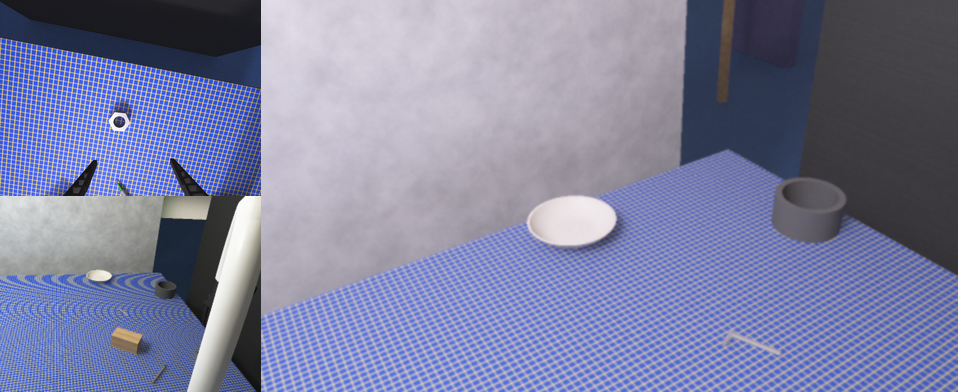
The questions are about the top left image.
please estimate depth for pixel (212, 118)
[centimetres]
Roughly 25.5 cm from the viewpoint.
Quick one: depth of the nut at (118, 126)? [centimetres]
Roughly 24.6 cm.
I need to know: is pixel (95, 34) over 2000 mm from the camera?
Nope.
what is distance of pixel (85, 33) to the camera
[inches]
Approximately 33.5 in.
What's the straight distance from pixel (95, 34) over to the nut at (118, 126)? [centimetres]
They're about 77.0 cm apart.
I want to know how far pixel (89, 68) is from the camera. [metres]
The camera is 0.243 m from pixel (89, 68).
